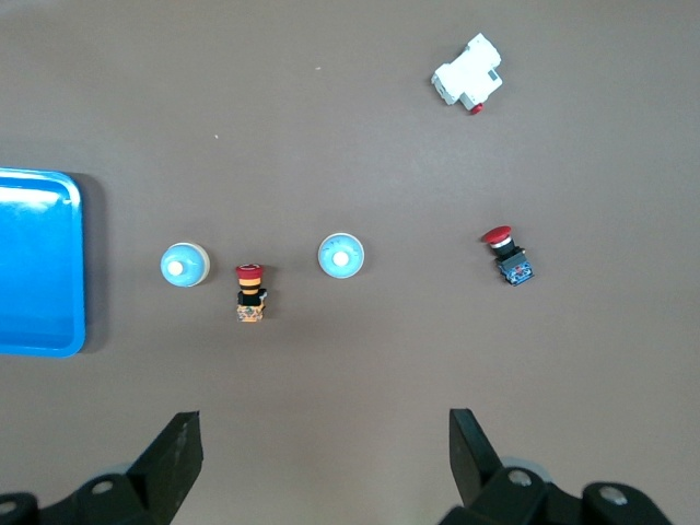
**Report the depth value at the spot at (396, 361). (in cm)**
Approx. 62.5 cm.

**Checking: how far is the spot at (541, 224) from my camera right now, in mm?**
Approx. 591 mm.

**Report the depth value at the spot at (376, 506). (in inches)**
Approx. 26.0 in.

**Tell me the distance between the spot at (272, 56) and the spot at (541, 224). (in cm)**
Approx. 43.5 cm.

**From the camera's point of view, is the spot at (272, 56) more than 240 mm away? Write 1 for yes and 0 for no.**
1

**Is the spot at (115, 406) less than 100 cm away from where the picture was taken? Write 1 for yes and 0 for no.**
1

